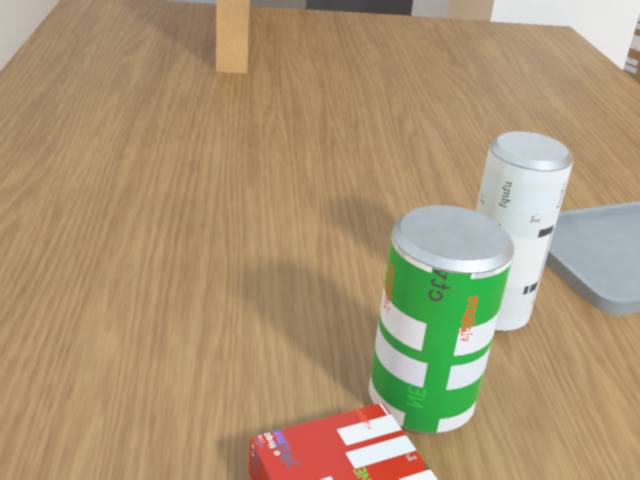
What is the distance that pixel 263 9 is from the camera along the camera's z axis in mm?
1208

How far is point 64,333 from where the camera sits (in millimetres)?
503

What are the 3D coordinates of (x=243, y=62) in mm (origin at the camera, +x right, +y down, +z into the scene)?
(-95, -219, 946)

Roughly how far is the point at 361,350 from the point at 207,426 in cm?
12.1

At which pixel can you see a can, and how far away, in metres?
(524,211), 0.486 metres

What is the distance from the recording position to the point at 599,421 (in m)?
0.473

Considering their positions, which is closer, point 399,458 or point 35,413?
point 399,458

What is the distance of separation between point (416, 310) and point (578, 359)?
0.176 meters

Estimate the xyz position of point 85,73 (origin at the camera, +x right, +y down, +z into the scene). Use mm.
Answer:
(-278, -198, 909)

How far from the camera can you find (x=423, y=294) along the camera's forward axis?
1.313 feet

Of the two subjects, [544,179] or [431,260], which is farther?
[544,179]

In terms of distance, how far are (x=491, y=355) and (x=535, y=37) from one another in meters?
0.813

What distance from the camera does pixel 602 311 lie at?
574 millimetres

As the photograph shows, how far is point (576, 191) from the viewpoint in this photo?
0.744m

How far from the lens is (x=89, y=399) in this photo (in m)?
0.454

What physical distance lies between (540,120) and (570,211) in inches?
9.67

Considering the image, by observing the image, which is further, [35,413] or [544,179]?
[544,179]

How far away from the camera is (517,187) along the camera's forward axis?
1.574 ft
